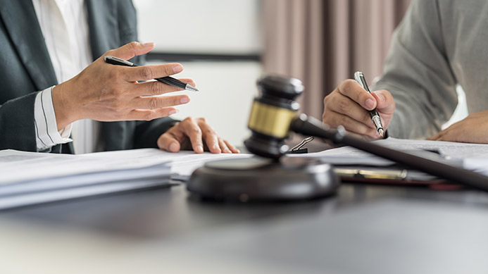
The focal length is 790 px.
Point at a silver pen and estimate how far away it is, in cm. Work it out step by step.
Pixel: (372, 112)
Edges: (358, 71), (383, 136)
Size in the image = √((383 - 358)² + (136 - 71)²) = 70 px
Physical size ≈ 9.0 cm
Depth = focal length × physical size / size in the image = 790 × 9.0 / 70 = 101.6 cm
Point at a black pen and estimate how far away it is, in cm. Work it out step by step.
Pixel: (161, 79)
Edges: (105, 56), (198, 90)
Size in the image = √((198 - 105)² + (90 - 56)²) = 99 px
Physical size ≈ 11.8 cm
Depth = focal length × physical size / size in the image = 790 × 11.8 / 99 = 94.2 cm
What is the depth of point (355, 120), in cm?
108.5
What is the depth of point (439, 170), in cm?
66.9
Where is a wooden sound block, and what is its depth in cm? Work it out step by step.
Pixel: (264, 179)
Edges: (188, 181), (339, 179)
Size in the image = √((339 - 188)² + (181 - 179)²) = 151 px
Physical size ≈ 12.5 cm
Depth = focal length × physical size / size in the image = 790 × 12.5 / 151 = 65.4 cm
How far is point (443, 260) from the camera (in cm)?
55.4
